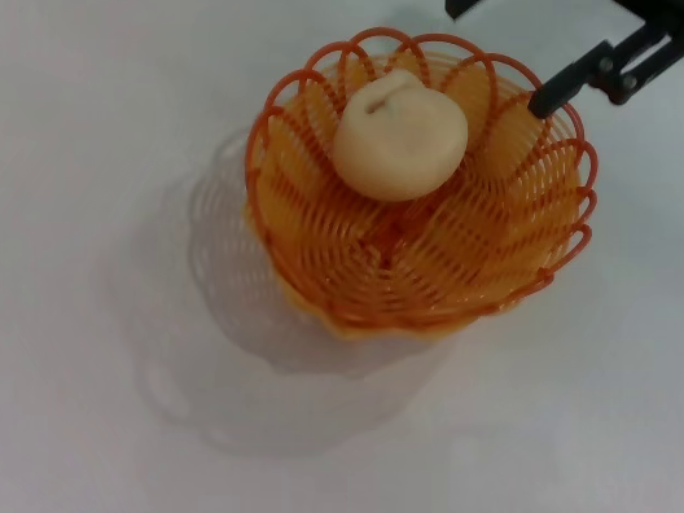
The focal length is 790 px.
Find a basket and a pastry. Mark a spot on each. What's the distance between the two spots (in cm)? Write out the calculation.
Basket: pixel (419, 281), depth ≈ 30.4 cm
Pastry: pixel (399, 136), depth ≈ 31.3 cm
Offset in the image plane ≈ 5.7 cm
Depth offset = 31.3 - 30.4 = 0.9 cm
Total distance = sqrt(offset in the image plane^2 + depth offset^2) = sqrt(5.7^2 + 0.9^2) = 5.8 cm
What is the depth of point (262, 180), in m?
0.284
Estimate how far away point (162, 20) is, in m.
0.367
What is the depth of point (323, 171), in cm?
32.5
